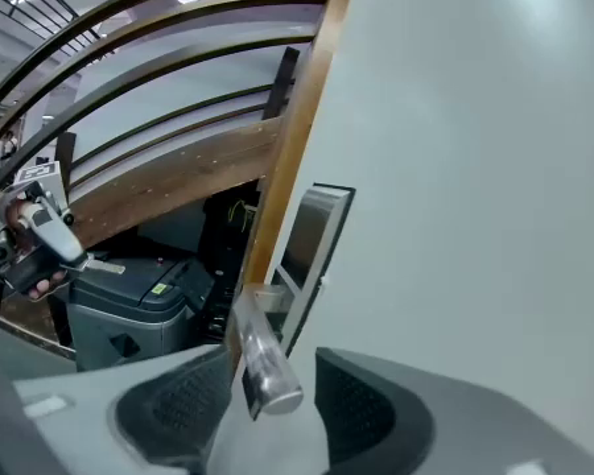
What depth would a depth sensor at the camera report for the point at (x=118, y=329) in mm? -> Approximately 493 mm.
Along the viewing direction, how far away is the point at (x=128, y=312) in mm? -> About 497 mm.
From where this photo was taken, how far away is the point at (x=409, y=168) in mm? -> Looks like 117 mm.
